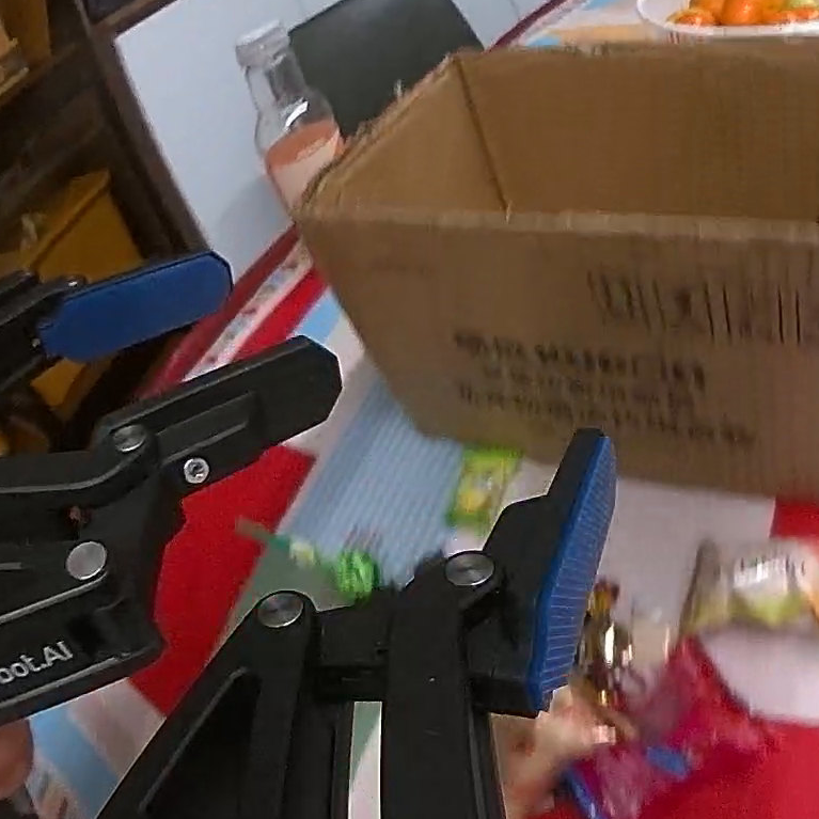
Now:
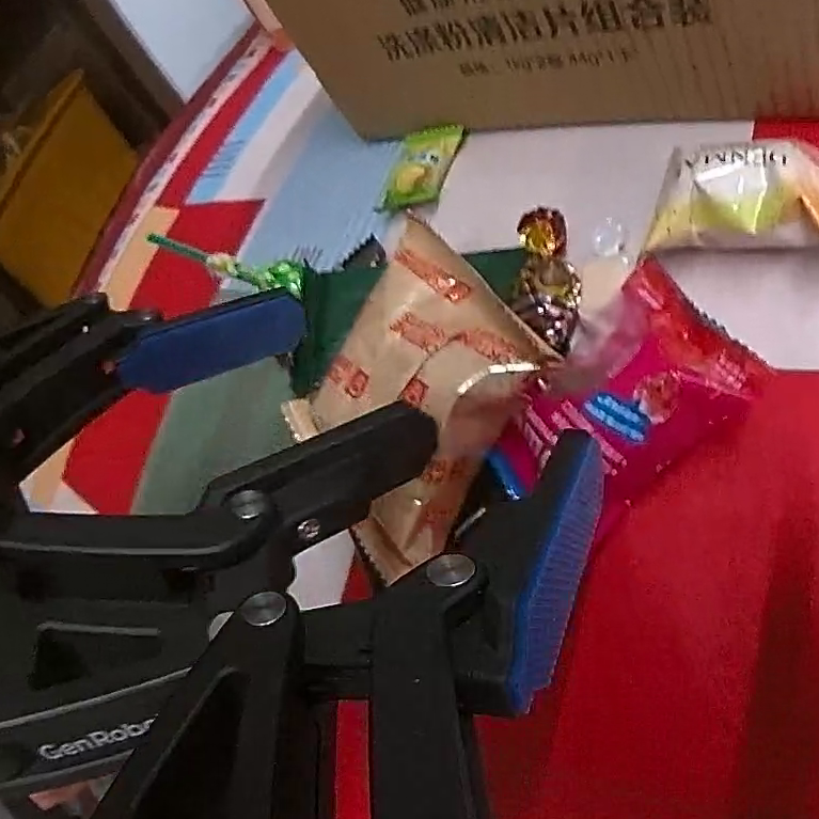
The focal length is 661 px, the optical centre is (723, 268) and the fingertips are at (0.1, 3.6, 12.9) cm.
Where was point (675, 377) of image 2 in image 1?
[712, 738]
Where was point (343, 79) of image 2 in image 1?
[410, 389]
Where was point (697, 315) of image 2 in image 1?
[728, 694]
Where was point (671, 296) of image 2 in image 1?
[707, 670]
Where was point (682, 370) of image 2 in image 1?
[717, 732]
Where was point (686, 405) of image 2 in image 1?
[717, 755]
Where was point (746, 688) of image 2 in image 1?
out of view
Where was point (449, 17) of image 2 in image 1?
[525, 391]
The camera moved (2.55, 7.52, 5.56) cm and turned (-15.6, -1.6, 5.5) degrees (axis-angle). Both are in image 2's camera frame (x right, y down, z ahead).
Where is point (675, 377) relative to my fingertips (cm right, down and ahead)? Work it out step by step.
Match in image 1: (712, 738)
Lens distortion: too large to triangulate
Depth by eye ≈ 15.6 cm
Right of the camera = (x - centre x) × depth / focal length = (675 - 723) × 15.6 / 661 = -1.1 cm
Down from the camera = (y - centre y) × depth / focal length = (377 - 268) × 15.6 / 661 = 2.6 cm
Offset = (right, down, depth) - fingertips = (-1.1, 2.6, 15.6) - (0.1, 3.6, 12.9) = (-1.2, -1.0, 2.7) cm
Between the fingers? no
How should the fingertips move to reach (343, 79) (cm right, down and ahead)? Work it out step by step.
Match in image 1: (410, 389)
Lens distortion: too large to triangulate
Depth by eye ≈ 24.2 cm
Right of the camera ≈ -16.4 cm
Down from the camera ≈ -8.1 cm
Offset = (right, down, depth) - fingertips = (-16.4, -8.1, 24.2) - (0.1, 3.6, 12.9) = (-16.5, -11.7, 11.3) cm
Between the fingers? no
